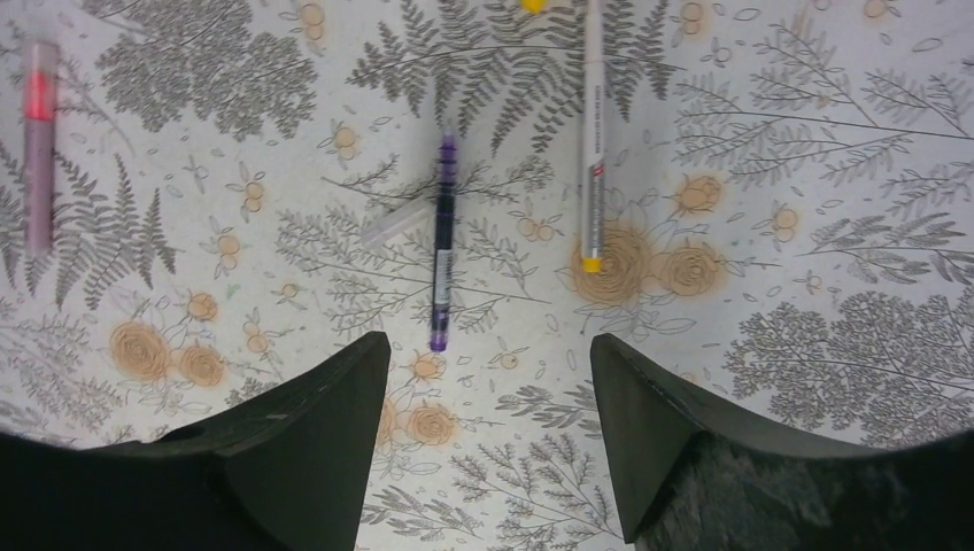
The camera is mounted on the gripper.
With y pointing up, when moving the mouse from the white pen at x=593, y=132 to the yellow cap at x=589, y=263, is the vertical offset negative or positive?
negative

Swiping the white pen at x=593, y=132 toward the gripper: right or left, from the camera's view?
left

